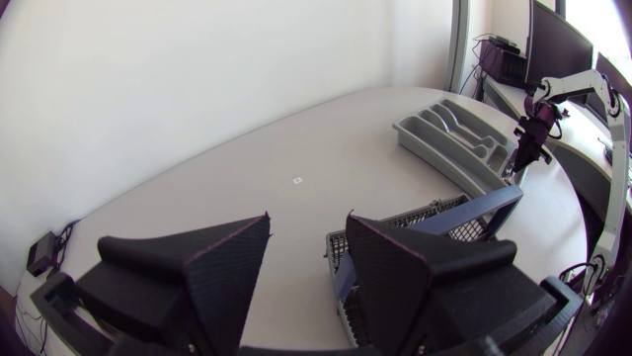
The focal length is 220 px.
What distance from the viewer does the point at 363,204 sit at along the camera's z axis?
0.429m

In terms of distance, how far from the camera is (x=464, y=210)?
14.7cm

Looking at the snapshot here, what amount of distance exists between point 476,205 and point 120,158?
765 mm

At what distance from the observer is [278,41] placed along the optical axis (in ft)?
1.887

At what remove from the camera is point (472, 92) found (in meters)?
1.153

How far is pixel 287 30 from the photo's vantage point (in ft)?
1.864

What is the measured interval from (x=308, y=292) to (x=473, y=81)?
1514 millimetres

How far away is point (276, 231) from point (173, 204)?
286 millimetres

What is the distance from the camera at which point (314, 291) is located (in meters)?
0.311

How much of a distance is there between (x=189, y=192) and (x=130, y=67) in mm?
361

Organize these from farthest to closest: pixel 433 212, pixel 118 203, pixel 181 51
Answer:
pixel 118 203
pixel 181 51
pixel 433 212

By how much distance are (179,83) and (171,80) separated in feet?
0.080

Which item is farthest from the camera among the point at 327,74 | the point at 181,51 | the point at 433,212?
the point at 327,74

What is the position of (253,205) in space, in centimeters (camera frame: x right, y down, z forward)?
(-11.3, 9.2, 45.8)

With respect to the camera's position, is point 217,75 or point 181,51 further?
point 217,75

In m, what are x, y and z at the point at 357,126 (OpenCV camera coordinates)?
(0.149, -0.103, 0.634)

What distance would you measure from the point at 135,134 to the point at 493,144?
3.203 ft

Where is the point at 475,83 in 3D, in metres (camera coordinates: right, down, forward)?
(1.143, -0.527, 1.131)

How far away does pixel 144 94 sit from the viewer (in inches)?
17.81

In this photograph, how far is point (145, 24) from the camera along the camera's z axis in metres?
0.358

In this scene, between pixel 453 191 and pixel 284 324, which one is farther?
pixel 453 191

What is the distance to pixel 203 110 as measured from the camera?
0.572 meters

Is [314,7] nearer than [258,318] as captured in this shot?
No
